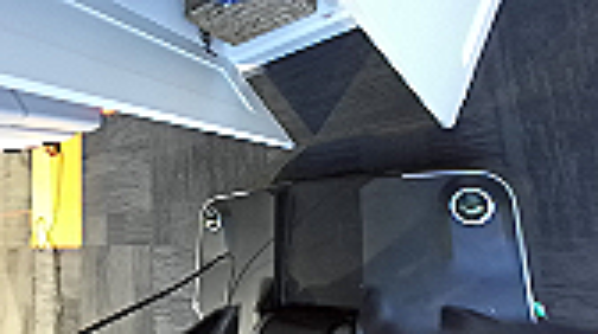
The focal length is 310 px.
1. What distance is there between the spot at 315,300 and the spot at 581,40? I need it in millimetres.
743
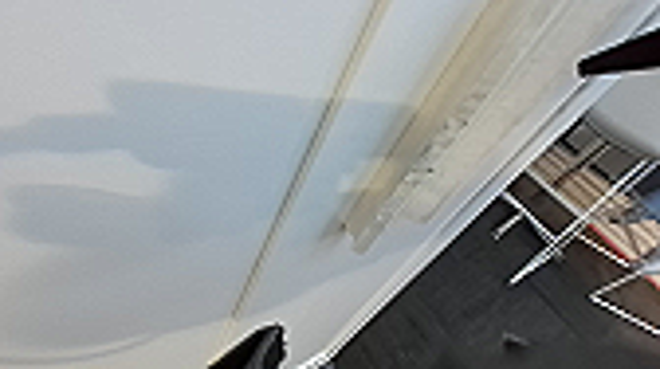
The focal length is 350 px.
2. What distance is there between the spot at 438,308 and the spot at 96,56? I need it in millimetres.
1533
